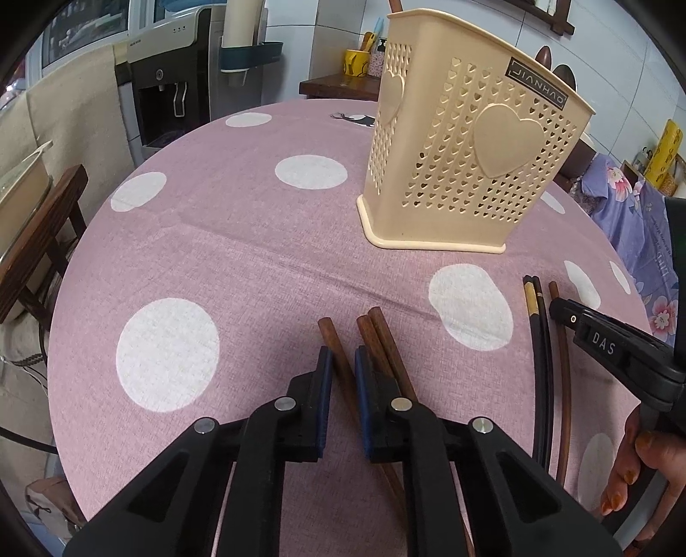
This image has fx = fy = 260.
Input: How far back from the lens is the spot at (224, 349) (centimetres)? Just the number.
Output: 12.4
Input: How far away does the spot at (499, 90) sit from the point where this was shot (centimetres)? Just the number.
Output: 8.7
Input: Which one's further back, the spot at (532, 417) or the spot at (306, 148)?
Output: spot at (306, 148)
Input: The spot at (144, 190) is how far from the camera (centimetres)? Just the number.
Output: 19.5
Input: Please report the distance between the lens and the spot at (419, 256). I need it in centimetres. Just the number.
Output: 18.3
Input: Estimate the camera's range to the spot at (295, 479). I need it in centimetres. Just the number.
Output: 9.2
